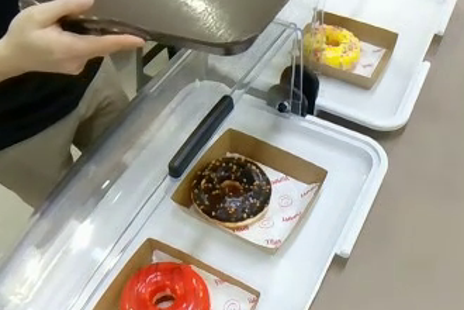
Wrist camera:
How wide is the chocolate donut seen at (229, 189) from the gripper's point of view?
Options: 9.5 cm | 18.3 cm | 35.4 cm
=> 9.5 cm
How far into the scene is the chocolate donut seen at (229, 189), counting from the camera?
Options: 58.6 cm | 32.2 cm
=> 58.6 cm
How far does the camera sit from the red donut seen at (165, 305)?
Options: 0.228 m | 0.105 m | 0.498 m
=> 0.498 m
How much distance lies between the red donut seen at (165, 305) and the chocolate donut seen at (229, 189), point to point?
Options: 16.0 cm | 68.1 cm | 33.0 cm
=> 16.0 cm
